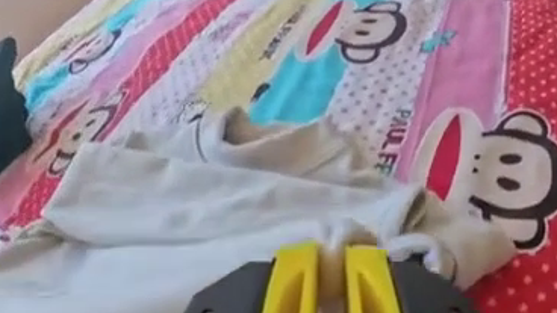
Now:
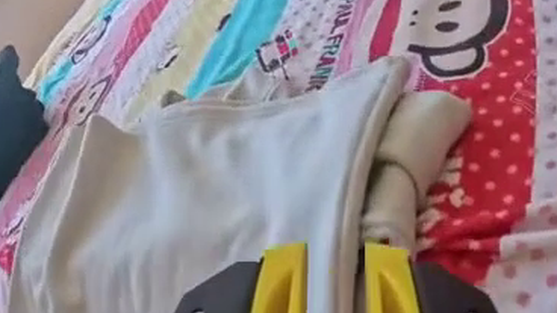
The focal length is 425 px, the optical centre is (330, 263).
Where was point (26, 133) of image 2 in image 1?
[4, 141]
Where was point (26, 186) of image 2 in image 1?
[2, 201]
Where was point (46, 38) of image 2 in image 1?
[42, 32]
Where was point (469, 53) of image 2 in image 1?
[531, 225]
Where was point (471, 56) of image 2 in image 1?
[532, 229]
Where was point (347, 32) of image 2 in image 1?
[401, 153]
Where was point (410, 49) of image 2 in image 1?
[471, 201]
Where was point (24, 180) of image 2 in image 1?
out of view
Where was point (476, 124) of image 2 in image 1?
[535, 310]
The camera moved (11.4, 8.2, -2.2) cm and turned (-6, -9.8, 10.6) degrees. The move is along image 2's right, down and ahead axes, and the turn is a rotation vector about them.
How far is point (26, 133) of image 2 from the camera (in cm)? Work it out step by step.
Match in image 1: (4, 141)
Lens distortion: too large to triangulate
Depth by eye ≈ 75.3 cm
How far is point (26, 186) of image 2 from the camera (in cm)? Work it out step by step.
Match in image 1: (2, 201)
Lens distortion: too large to triangulate
Depth by eye ≈ 69.8 cm
